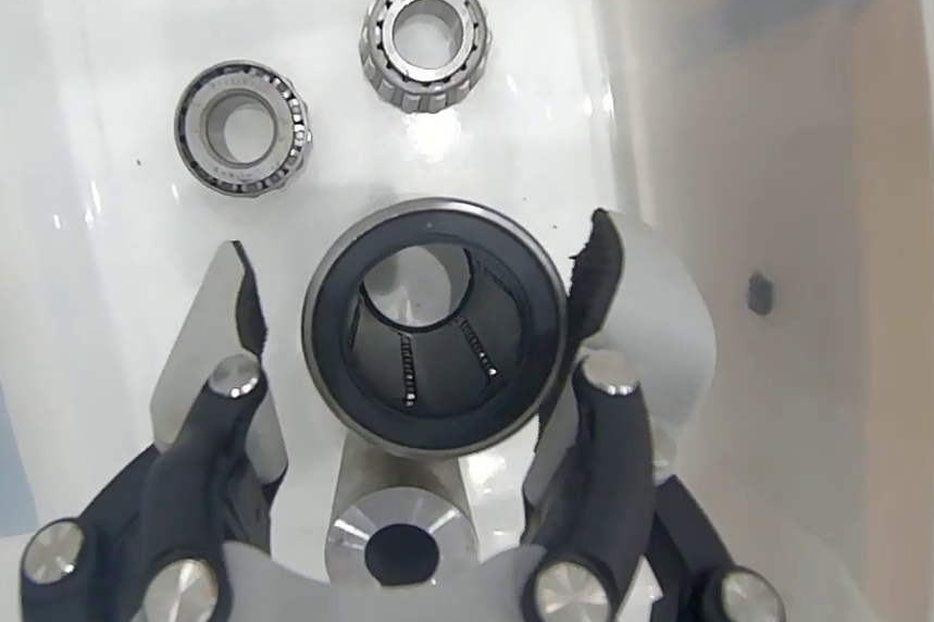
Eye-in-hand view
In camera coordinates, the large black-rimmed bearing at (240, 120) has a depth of 6 in.
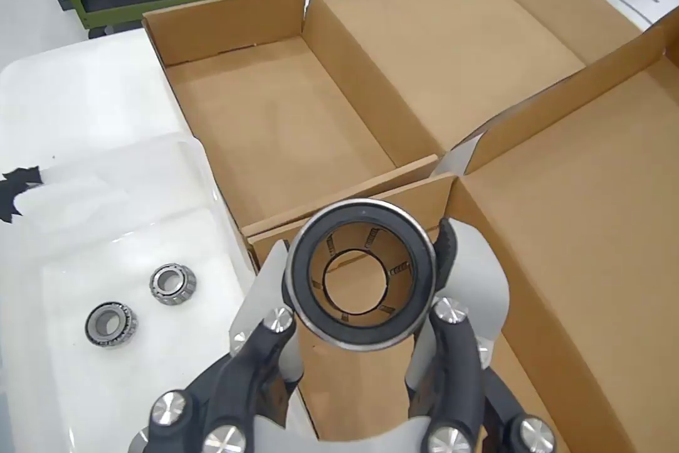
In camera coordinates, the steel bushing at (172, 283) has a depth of 11 in.
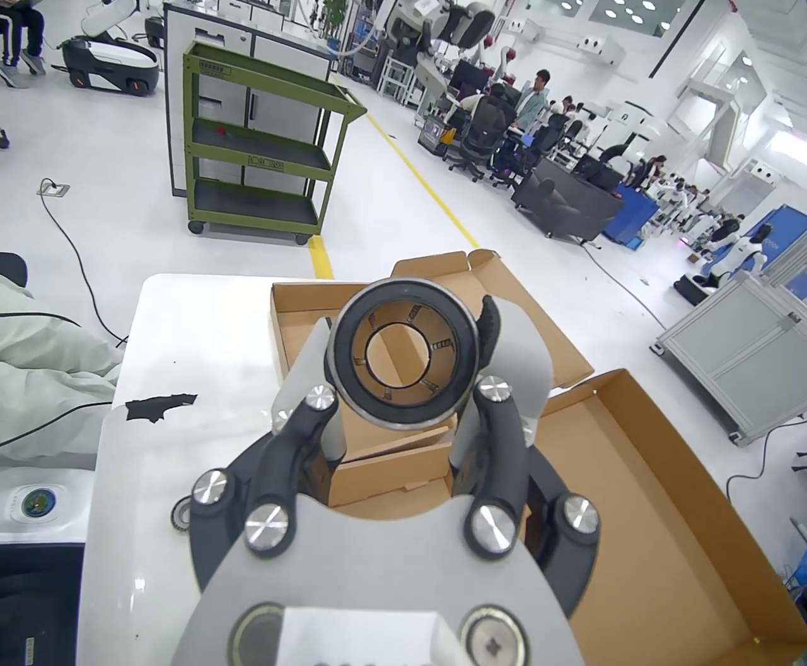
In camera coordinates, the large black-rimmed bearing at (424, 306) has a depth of 4 in.
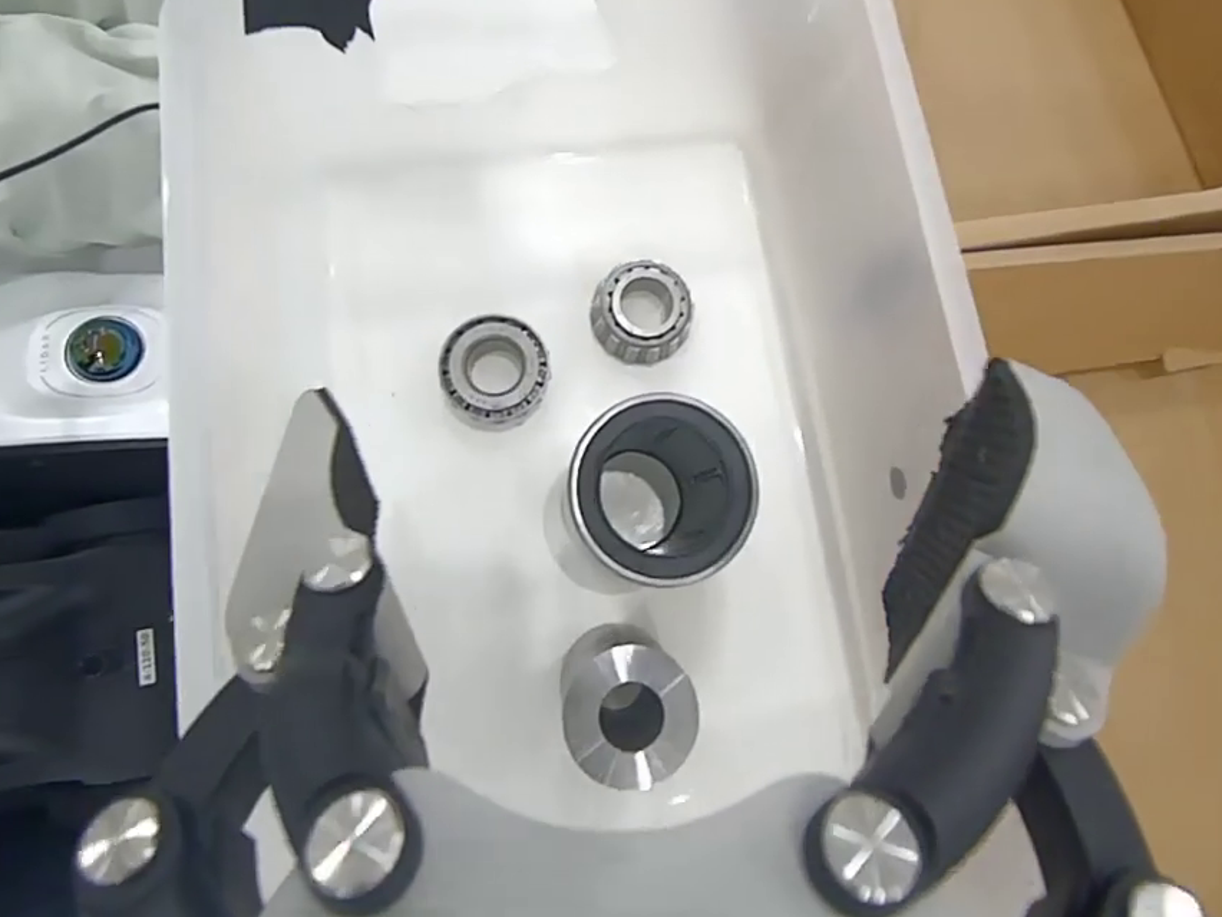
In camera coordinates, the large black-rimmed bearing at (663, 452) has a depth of 8 in.
